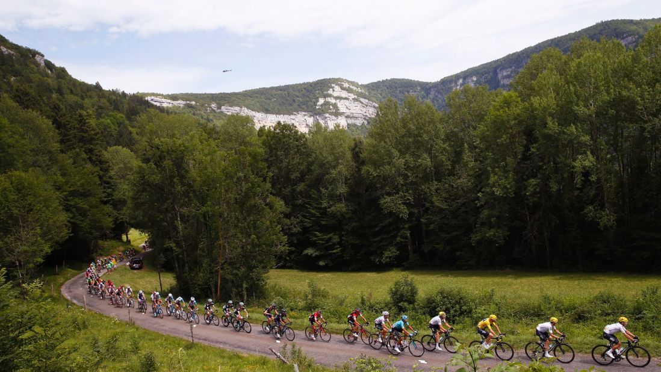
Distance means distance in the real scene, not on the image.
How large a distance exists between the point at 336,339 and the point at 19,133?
59897 millimetres

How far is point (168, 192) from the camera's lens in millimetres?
37688

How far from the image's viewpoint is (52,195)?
45500 millimetres

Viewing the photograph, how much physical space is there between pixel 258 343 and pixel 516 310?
14578 mm

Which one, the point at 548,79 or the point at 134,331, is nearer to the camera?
the point at 134,331

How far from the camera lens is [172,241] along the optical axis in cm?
3853

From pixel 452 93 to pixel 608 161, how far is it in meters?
21.9

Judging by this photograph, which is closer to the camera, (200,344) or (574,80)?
(200,344)

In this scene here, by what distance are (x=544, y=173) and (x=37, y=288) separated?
40615mm

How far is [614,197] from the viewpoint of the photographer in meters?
35.7

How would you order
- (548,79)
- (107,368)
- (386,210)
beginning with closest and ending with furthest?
1. (107,368)
2. (548,79)
3. (386,210)

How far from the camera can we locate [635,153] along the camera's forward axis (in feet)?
112

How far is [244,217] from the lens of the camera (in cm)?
3331

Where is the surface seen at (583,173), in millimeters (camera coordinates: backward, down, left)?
(-37156, -1256, -24504)

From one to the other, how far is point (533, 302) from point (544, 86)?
27.3m

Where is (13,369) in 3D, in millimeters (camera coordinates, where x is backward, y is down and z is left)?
(-8172, 3912, 6764)

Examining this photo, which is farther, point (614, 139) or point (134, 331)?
point (614, 139)

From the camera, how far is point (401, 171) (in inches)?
1976

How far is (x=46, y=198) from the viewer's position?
4291 centimetres

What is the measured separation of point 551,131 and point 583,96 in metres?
4.16

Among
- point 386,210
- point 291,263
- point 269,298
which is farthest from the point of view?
point 291,263

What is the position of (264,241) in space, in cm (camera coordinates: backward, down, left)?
(-3281, 477, 565)

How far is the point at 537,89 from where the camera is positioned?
41281 mm
